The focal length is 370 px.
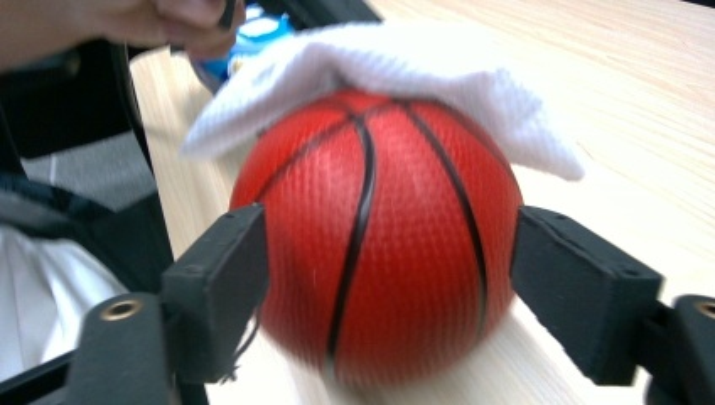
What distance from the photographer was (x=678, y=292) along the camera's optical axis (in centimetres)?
19.3

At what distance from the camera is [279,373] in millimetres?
188

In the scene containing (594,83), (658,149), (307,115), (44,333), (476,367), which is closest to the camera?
(307,115)

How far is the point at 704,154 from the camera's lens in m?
0.26

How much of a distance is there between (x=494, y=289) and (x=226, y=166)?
0.854 feet

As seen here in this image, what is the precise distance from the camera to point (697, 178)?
24.4cm

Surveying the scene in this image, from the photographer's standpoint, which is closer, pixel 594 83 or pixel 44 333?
pixel 44 333

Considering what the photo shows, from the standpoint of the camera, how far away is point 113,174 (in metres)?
1.36

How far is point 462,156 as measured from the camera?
12.7 cm

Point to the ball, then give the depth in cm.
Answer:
(380, 237), 9.8 cm

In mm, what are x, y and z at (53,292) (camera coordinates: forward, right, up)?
(267, -223, -67)

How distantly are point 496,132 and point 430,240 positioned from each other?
2.80 inches

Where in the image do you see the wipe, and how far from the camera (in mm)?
(380, 56), 137 mm

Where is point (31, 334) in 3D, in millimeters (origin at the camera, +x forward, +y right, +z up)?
(238, -212, -87)

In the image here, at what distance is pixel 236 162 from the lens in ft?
1.02

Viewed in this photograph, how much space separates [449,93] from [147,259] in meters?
0.33

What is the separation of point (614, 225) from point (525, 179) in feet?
0.20

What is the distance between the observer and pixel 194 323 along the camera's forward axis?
2.42 inches

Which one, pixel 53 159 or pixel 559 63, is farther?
pixel 53 159
